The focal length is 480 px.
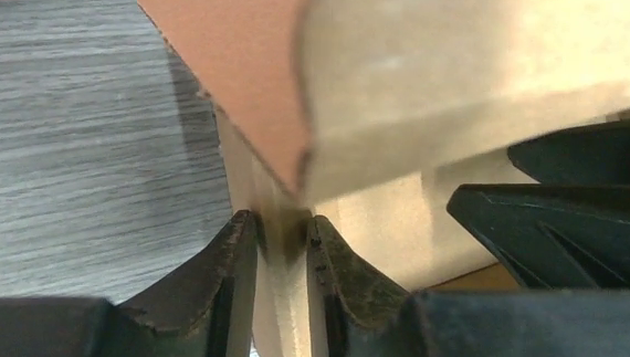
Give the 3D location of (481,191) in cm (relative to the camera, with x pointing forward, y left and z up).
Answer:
(17.0, -5.8, -0.5)

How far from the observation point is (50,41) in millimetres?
131

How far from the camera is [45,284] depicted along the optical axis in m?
0.145

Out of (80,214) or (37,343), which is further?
(80,214)

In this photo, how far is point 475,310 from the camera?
0.112 feet

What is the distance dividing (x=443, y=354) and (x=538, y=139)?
0.188 metres

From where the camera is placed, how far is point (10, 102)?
130mm

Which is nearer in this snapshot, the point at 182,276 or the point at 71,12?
the point at 182,276

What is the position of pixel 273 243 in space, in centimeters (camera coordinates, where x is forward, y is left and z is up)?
(13.6, 1.2, -1.8)

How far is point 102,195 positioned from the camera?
0.481ft

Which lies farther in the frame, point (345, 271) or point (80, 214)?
point (80, 214)

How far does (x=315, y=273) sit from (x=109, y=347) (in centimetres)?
6.8

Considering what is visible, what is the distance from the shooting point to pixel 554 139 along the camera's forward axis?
7.65 inches

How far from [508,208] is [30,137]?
152 mm

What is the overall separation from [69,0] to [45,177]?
0.052 metres

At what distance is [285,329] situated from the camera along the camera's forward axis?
0.150 metres

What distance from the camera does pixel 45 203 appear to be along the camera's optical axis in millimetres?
140

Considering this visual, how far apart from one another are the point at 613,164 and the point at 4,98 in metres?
0.207

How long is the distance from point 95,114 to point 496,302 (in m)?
0.135

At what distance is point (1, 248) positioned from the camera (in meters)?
0.138

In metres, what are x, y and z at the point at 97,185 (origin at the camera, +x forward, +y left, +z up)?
(0.145, 0.068, -0.002)

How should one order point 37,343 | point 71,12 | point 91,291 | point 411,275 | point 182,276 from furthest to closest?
1. point 411,275
2. point 91,291
3. point 71,12
4. point 182,276
5. point 37,343

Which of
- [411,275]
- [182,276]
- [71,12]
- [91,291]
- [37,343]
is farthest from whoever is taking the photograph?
[411,275]
